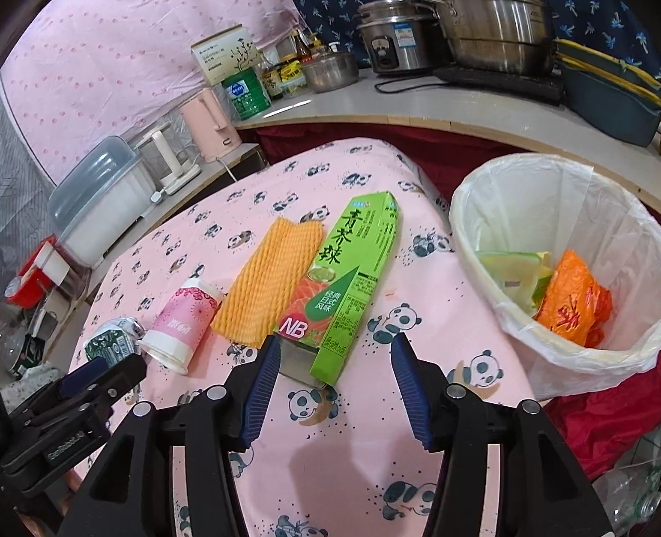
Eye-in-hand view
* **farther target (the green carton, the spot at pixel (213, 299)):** spot at pixel (213, 299)
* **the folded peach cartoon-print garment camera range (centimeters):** not found
